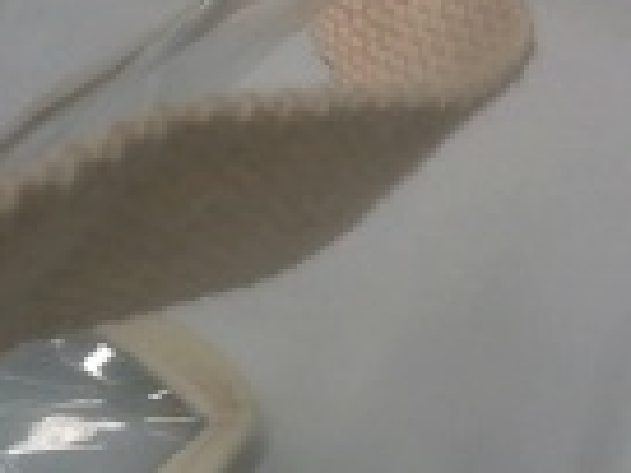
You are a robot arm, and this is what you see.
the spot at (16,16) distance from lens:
265 millimetres.
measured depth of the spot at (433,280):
222 millimetres.
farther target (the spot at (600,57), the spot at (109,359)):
The spot at (600,57).
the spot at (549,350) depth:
214 millimetres.
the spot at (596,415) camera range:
205 millimetres.
